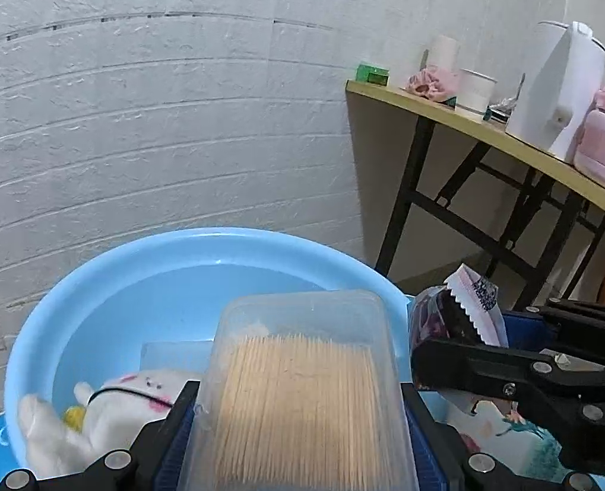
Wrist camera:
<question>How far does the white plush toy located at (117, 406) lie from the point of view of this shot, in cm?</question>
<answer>13.5</answer>
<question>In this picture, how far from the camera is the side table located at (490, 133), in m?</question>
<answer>0.495</answer>
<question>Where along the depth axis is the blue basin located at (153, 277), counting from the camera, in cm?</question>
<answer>26.7</answer>
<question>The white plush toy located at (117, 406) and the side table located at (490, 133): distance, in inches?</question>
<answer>22.6</answer>
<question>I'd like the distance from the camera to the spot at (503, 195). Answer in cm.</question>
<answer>139.4</answer>
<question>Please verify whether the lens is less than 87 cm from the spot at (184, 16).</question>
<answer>Yep</answer>
